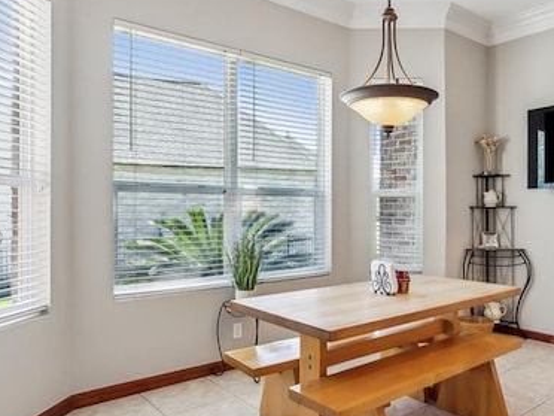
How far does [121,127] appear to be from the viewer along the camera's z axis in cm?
326

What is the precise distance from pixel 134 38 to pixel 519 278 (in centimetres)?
377

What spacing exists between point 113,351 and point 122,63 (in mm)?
1834

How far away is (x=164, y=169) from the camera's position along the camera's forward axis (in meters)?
3.40

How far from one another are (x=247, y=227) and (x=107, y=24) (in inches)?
65.1

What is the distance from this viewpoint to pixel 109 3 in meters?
3.16

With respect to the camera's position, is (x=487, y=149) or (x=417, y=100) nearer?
(x=417, y=100)

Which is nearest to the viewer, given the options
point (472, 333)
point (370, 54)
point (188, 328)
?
point (472, 333)

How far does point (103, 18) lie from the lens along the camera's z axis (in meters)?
3.14

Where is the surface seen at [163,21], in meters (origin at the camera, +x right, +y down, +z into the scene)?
(-0.75, -1.26, 3.35)

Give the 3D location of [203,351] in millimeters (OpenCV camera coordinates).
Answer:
(-508, 1020, 3552)

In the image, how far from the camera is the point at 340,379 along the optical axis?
85.2 inches

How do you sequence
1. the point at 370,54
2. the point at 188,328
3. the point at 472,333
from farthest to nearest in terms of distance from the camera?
the point at 370,54 > the point at 188,328 > the point at 472,333

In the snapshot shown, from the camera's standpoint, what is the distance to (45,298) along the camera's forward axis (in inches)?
114

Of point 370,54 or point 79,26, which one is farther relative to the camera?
point 370,54

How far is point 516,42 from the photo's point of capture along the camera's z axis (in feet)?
14.0

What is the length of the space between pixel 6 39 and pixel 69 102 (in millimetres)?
464

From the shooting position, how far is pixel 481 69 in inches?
174

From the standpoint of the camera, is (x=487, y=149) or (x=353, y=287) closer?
(x=353, y=287)

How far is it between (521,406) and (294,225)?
6.95 ft

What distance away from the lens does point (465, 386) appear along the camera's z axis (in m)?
2.69

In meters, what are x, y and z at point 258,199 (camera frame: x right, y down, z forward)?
(-0.13, -0.07, 3.82)

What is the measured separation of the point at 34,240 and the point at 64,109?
78 cm
